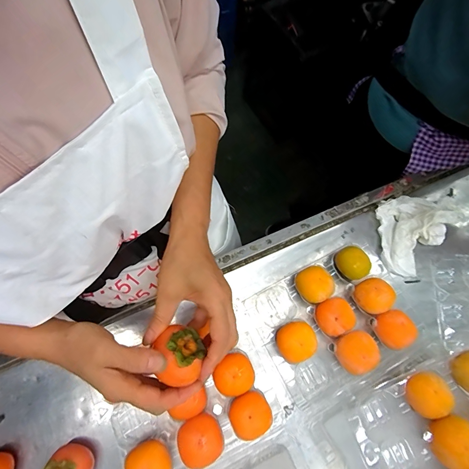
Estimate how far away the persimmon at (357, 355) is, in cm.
41.8
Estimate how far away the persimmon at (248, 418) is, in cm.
38.9
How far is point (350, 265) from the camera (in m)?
0.45
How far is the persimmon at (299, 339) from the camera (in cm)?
42.5
